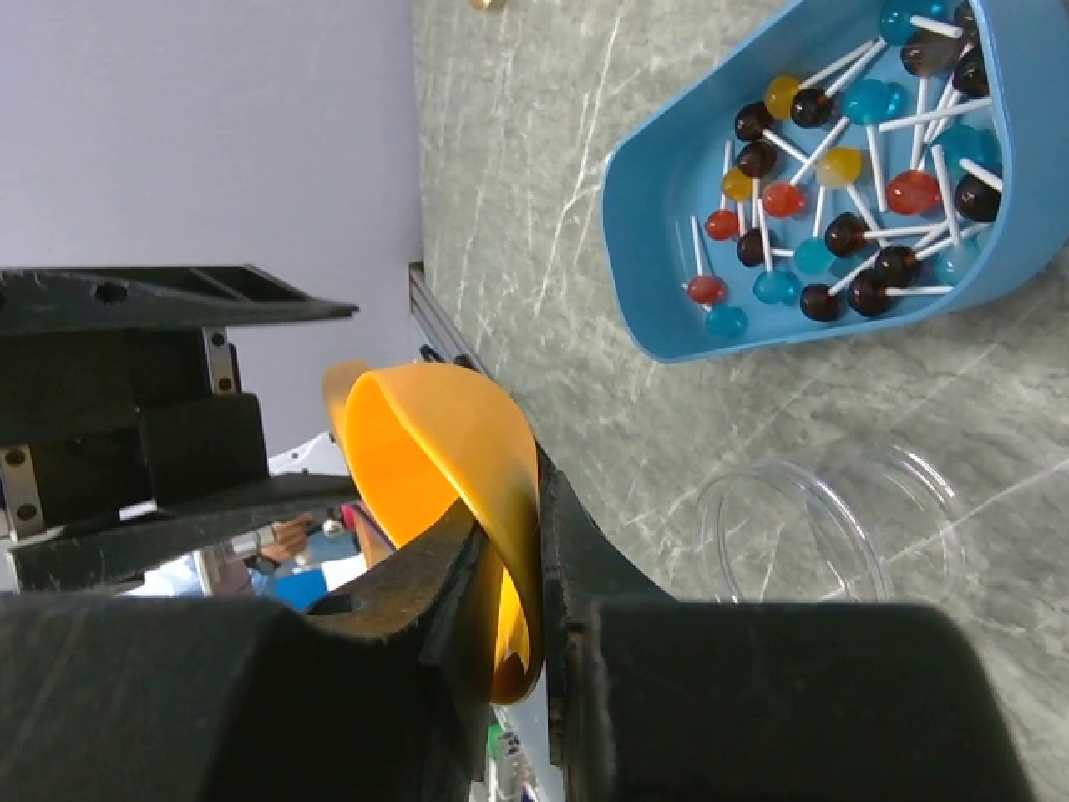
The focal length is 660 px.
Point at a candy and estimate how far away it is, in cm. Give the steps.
Location: (842, 164)
Opposite edges: (817, 168), (862, 168)
Size in the image = 862 − 817 = 45 px
Real size ≈ 1.4 cm
Distance = focal length × real size ÷ size in the image = 660 × 1.4 ÷ 45 = 20.5 cm
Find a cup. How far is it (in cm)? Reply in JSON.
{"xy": [802, 527], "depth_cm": 30.2}
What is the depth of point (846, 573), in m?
0.283
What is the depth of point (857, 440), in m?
0.263
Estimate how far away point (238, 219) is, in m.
0.730
